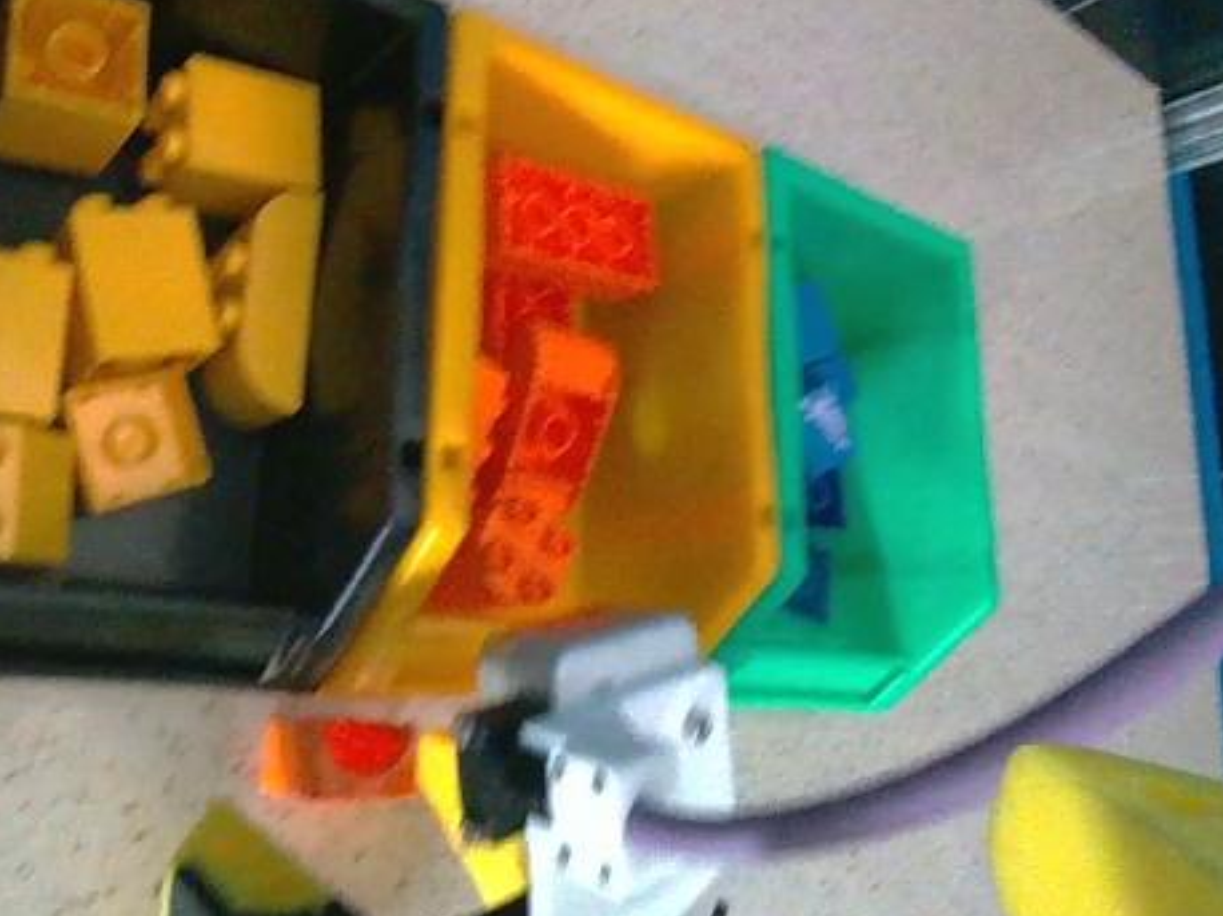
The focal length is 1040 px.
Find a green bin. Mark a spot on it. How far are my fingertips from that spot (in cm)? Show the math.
Where the fingertips would meet: pixel (475, 794), depth ≈ 9.3 cm
Green bin: pixel (917, 441), depth ≈ 39.6 cm
Forward = object depth - fingertip depth = 39.6 - 9.3 = 30.3 cm
Right of the fingertips ≈ 17.3 cm
Down from the fingertips ≈ -2.3 cm
Distance = √(forward² + right² + down²) = √(30.3² + 17.3² + (-2.3)²) = 35.0 cm
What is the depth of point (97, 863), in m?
0.261
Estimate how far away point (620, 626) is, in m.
0.197
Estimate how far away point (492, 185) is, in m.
0.315
